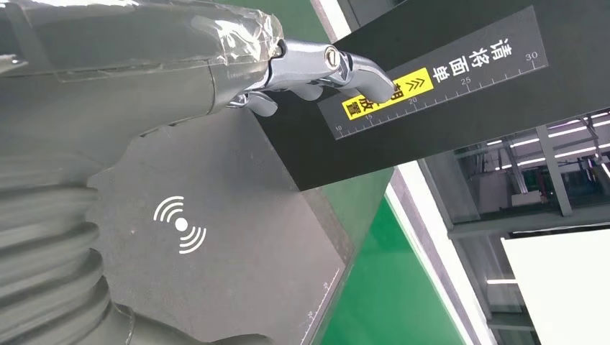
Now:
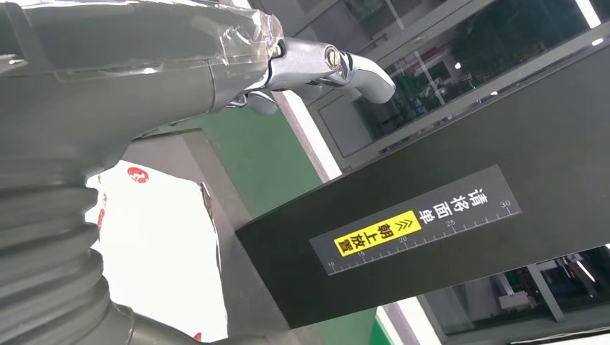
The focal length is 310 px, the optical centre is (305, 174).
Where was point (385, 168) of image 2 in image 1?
[401, 18]
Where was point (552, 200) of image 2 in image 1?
[588, 48]
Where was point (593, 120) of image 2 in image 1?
out of view
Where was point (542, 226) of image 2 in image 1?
[567, 81]
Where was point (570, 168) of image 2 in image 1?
out of view
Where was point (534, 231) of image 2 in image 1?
[556, 88]
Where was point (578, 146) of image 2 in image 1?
out of view
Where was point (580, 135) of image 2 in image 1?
out of view
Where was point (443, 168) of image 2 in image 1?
[467, 15]
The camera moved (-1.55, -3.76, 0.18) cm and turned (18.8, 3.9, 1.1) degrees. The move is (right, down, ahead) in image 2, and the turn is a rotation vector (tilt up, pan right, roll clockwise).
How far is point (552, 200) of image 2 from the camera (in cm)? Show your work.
Same point in image 1: (588, 48)
Lens distortion: small
Without the rotation = (588, 48) rotated by (-18.8, -3.9, -1.1) degrees = (532, 155)
Disparity in y = 155 - 200 = -45 px
Pixels from centre = 155 - 174 = -19 px
Depth = (focal length * move down - pixels from centre * move ahead) / disparity = (310 * (-3.76) - (-19) * 0.18) / (-45) = (-1165.6 - (-3.42)) / (-45) = -1162.18 / (-45) = 25.8 cm
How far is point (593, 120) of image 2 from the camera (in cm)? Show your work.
Same point in image 1: out of view, so can't triangulate
Depth by eye ≈ 23.2 cm
